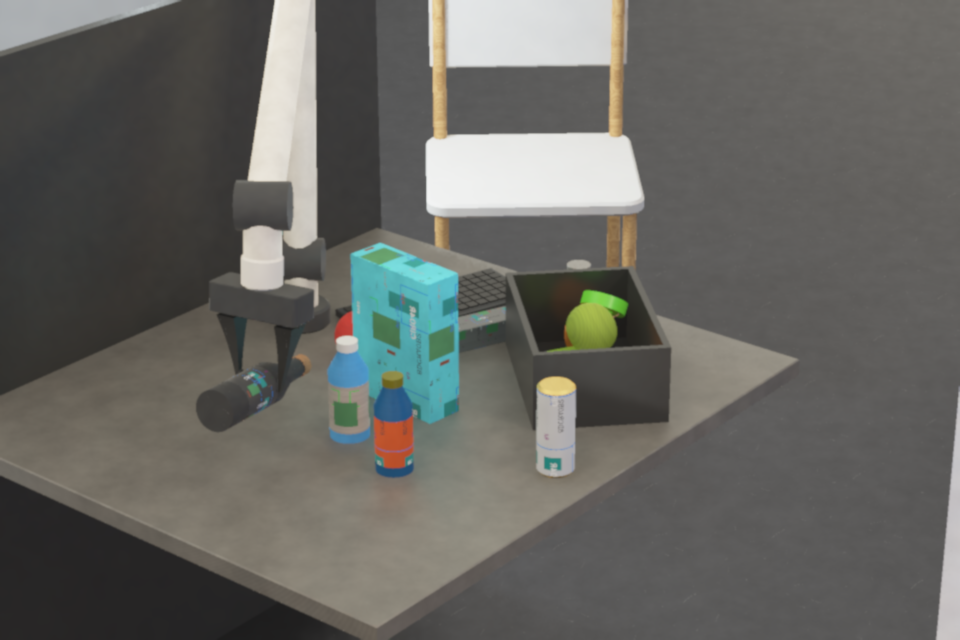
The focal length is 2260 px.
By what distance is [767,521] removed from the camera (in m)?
4.289

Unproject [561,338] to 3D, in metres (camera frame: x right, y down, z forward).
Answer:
(0.127, 0.029, 3.534)

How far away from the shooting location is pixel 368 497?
3.086m

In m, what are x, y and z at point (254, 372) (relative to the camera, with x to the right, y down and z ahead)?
(-0.311, 0.072, 3.120)

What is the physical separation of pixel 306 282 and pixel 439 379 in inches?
15.10

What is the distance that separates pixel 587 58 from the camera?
482.8cm

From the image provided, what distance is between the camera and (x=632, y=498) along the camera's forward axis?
4.373m

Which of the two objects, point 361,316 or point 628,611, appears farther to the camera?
point 628,611

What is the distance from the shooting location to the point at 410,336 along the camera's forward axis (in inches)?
128.18

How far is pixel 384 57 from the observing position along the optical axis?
6904 millimetres

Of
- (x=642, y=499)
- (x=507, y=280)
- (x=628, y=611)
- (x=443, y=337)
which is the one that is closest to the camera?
(x=443, y=337)

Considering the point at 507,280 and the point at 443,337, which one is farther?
the point at 507,280

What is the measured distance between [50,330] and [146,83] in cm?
40.3

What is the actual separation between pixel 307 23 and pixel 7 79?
48.9cm

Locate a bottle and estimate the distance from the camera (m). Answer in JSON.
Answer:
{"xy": [348, 394], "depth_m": 3.198}

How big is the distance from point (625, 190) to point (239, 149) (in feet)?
3.853

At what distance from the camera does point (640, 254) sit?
5.481 metres

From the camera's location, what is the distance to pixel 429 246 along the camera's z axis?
3897 mm
